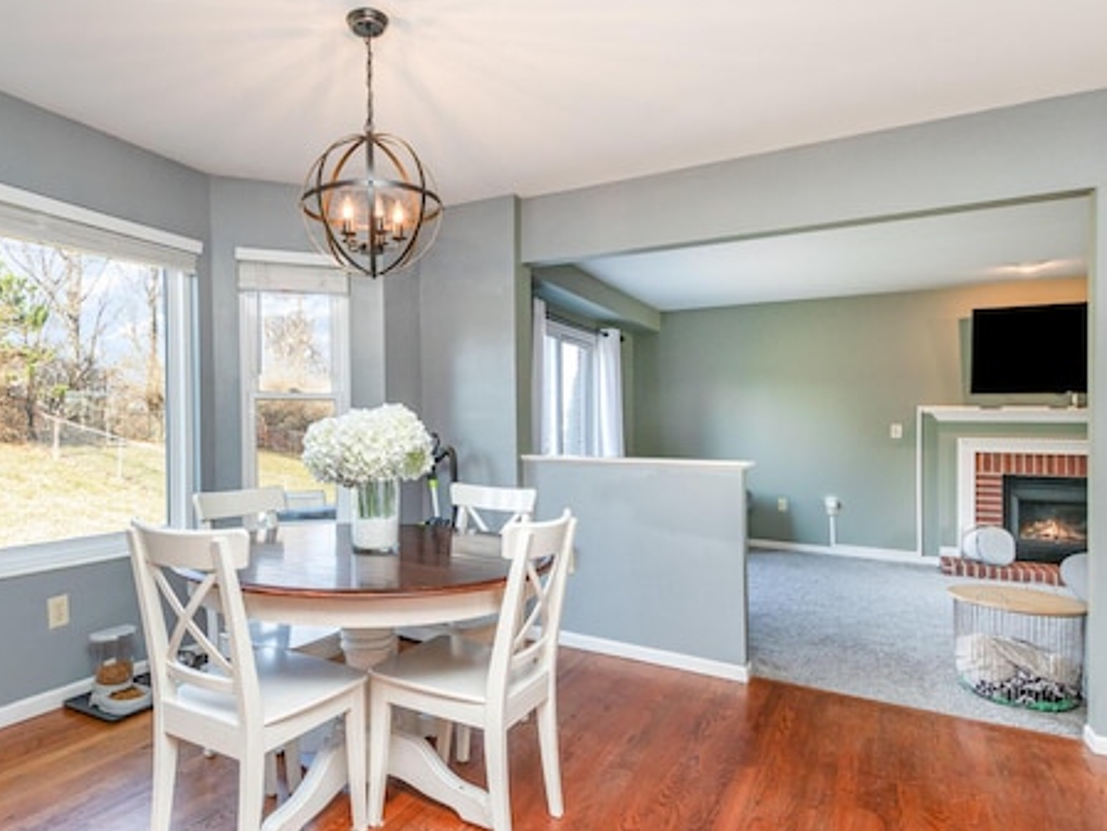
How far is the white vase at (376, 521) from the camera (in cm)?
227.7
